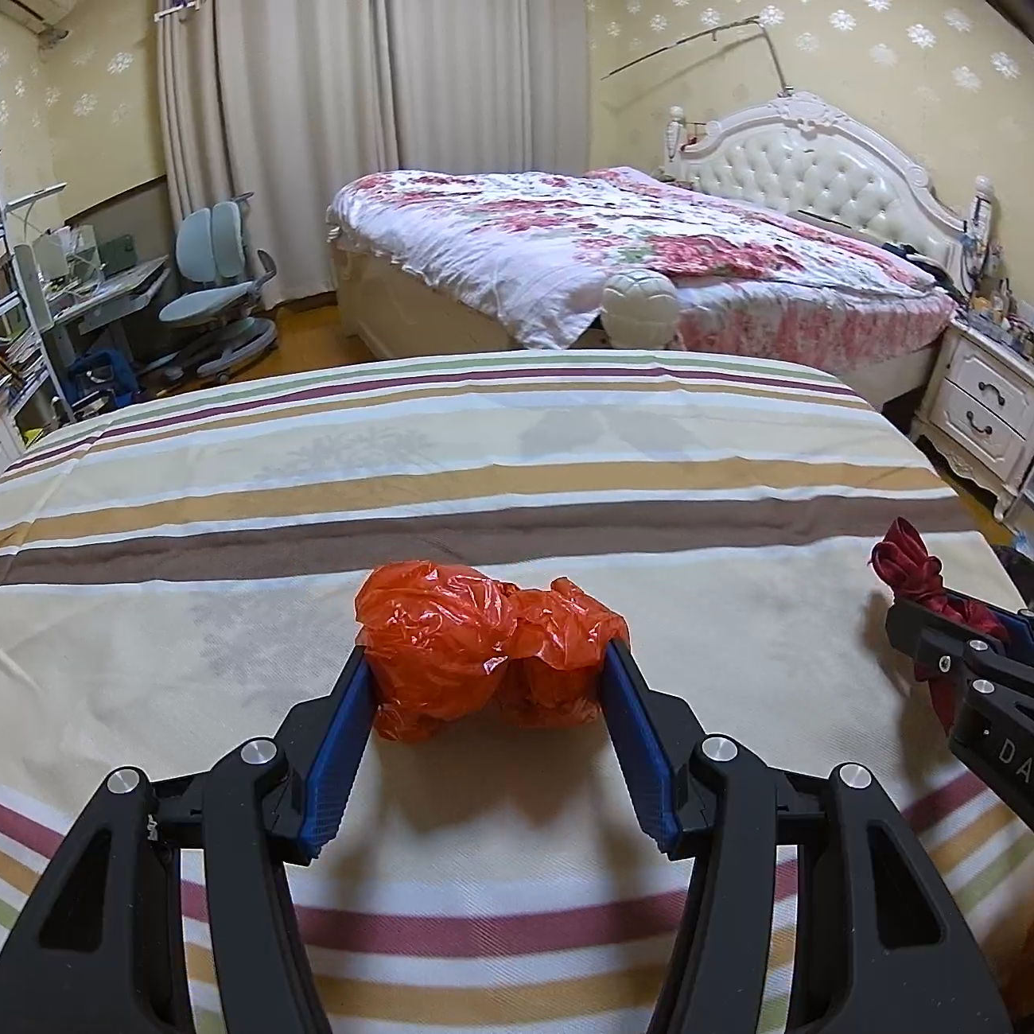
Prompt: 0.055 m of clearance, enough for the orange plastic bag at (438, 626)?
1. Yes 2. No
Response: 1

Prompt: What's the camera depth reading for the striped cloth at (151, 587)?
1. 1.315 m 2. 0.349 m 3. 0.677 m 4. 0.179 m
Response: 4

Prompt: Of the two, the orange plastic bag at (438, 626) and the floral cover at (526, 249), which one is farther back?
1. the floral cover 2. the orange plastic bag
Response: 1

